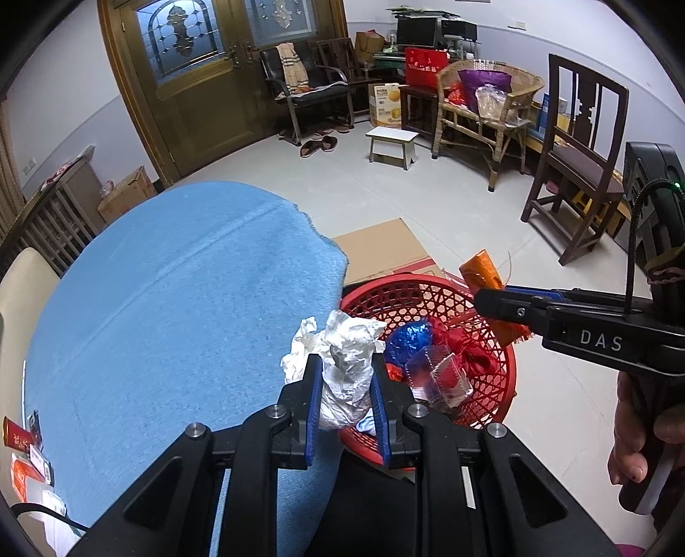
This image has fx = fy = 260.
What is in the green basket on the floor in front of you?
The basket is red, not green; it holds crumpled wrappers and clear plastic.
Camera distance of the blue foil ball at <409, 338>?
The blue foil ball at <409, 338> sits about 35.3 cm away.
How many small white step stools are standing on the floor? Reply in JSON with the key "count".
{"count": 1}
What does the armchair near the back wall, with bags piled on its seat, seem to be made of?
Woven wicker or rattan
